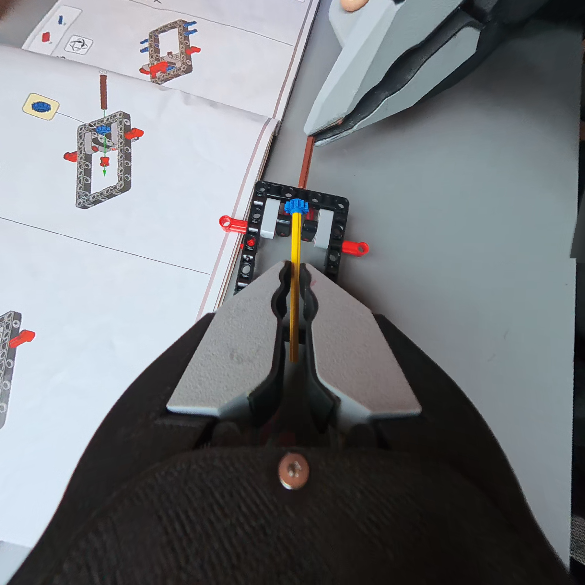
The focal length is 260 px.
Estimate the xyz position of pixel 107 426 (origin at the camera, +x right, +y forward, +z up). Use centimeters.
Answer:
(-4.3, 6.2, -3.1)

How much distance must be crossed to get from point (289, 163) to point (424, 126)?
0.403ft

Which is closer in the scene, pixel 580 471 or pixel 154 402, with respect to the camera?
pixel 154 402

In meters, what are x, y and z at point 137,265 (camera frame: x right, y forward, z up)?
(-0.090, 0.155, 0.016)

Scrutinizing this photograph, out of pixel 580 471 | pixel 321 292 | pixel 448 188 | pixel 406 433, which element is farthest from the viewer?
pixel 580 471

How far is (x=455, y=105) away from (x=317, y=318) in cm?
25.5

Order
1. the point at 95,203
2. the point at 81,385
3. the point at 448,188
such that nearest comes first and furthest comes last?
the point at 81,385 → the point at 95,203 → the point at 448,188

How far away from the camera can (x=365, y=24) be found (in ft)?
0.39

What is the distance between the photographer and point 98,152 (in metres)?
0.17

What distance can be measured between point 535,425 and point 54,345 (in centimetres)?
27.4

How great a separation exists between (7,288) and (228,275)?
0.12 metres

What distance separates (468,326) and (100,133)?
0.27 m

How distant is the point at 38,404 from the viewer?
131 millimetres

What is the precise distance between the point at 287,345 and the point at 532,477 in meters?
0.16

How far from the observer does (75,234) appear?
0.509 feet

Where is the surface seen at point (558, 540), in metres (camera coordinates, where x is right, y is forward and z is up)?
(0.141, 0.137, -0.131)

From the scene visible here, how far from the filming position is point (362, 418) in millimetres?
64

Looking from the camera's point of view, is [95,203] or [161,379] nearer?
[161,379]

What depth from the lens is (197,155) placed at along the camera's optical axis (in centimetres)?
17.5

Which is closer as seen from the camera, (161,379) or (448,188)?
(161,379)

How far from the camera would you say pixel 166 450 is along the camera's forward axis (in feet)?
0.19

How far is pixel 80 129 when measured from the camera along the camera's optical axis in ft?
0.55

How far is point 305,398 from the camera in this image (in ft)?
0.48
